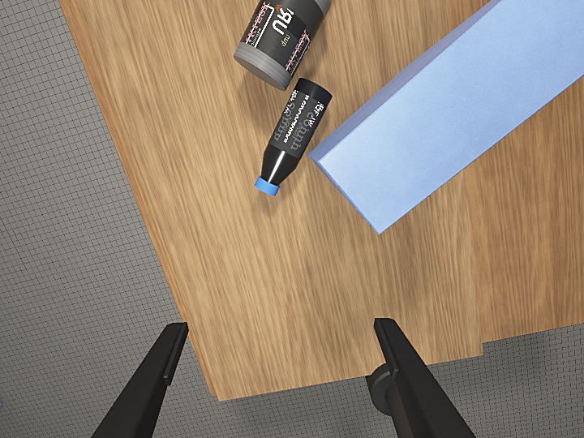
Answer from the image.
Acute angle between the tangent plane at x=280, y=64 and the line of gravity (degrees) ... 53
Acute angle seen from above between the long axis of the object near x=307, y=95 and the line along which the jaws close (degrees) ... 63
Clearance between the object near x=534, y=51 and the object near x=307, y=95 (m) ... 0.005
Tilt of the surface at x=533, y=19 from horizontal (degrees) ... 0
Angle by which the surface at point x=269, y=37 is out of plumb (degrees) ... 90
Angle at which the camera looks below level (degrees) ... 76
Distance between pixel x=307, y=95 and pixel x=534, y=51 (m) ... 0.216
